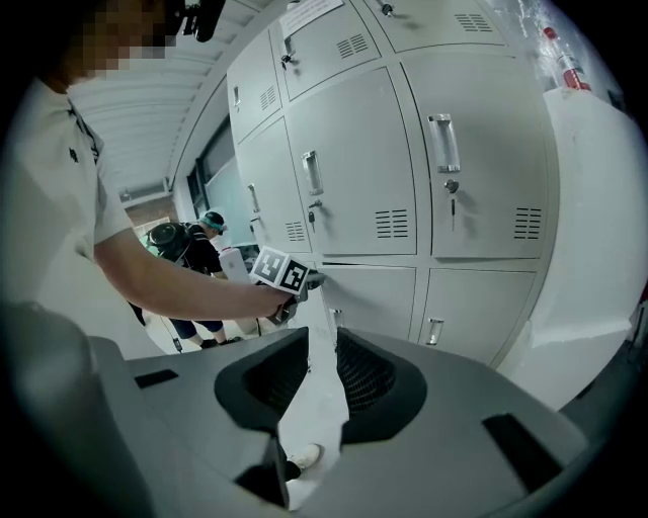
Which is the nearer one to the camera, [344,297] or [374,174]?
[374,174]

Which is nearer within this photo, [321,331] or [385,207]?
[385,207]

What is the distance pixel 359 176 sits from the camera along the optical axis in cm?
30.4

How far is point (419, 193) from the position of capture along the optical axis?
0.838 ft

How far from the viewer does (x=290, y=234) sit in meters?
0.485

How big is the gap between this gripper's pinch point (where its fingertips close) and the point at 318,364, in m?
0.860

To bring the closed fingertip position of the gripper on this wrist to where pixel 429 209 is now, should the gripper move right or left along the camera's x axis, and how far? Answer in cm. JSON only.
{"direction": "right", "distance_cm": 21.3}

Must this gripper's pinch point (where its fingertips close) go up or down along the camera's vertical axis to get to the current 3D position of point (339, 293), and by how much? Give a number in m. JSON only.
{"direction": "down", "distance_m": 0.074}

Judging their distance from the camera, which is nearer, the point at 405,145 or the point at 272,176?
the point at 405,145

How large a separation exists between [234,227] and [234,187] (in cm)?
62.2

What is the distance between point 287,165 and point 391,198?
301mm

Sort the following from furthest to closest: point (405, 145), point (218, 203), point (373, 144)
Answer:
point (218, 203), point (373, 144), point (405, 145)

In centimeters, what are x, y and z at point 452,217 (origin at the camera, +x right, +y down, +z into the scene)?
(23.8, -6.7, 23.0)

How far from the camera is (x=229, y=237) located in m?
1.523

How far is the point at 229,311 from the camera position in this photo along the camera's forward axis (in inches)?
9.07

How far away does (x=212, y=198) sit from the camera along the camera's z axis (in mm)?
2355

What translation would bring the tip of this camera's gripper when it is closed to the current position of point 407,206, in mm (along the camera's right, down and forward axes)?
(175, -146, 170)

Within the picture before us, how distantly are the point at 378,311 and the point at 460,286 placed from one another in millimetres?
222

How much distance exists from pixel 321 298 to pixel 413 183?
43.3 cm

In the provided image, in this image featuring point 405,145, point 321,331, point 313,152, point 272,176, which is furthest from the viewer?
point 321,331

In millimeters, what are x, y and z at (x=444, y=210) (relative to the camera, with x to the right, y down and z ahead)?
(225, -79, 235)

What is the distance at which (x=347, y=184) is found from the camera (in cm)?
32.4

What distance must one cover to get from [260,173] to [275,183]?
0.084 m

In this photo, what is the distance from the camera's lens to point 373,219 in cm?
32.4

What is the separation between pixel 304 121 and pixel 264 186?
0.791 feet

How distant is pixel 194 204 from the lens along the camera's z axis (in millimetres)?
2784

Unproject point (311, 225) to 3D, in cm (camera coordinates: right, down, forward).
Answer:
(-3.6, -8.0, 42.9)
